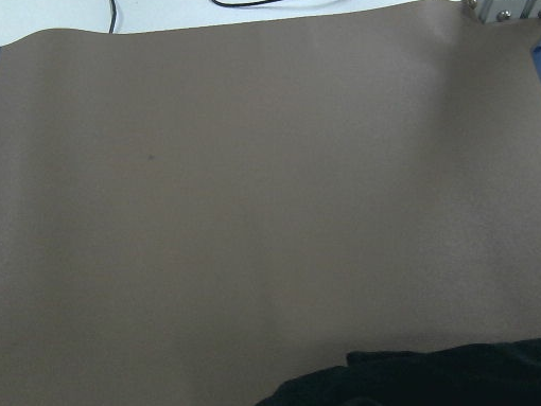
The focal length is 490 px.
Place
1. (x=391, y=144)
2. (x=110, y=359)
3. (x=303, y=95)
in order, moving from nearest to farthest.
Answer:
1. (x=110, y=359)
2. (x=391, y=144)
3. (x=303, y=95)

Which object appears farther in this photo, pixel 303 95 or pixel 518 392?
pixel 303 95

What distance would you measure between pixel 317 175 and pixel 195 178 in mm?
78

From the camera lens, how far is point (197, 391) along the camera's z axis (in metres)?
0.255

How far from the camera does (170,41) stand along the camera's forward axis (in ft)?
1.228

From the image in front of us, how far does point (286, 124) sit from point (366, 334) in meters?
0.147

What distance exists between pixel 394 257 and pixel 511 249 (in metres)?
0.069

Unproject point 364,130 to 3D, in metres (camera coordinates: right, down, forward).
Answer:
(0.063, -0.048, 0.329)

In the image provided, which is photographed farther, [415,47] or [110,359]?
[415,47]

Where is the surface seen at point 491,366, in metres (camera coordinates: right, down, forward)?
(0.108, 0.080, 0.240)

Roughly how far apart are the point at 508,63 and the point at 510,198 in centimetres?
11.3

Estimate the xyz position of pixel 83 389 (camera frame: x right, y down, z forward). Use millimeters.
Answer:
(-96, 96, 257)

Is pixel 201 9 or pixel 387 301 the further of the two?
pixel 201 9

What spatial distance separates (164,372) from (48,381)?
0.060 metres

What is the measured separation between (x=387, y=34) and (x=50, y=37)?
0.256 m

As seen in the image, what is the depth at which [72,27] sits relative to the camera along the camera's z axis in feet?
1.759

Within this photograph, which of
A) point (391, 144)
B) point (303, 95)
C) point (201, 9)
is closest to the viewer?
point (391, 144)

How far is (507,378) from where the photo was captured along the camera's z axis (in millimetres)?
236

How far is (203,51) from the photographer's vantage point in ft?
1.208

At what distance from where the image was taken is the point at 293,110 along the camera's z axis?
0.339 metres

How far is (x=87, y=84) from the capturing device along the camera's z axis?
0.356 metres

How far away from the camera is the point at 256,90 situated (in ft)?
1.144

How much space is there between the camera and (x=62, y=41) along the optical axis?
37.3cm
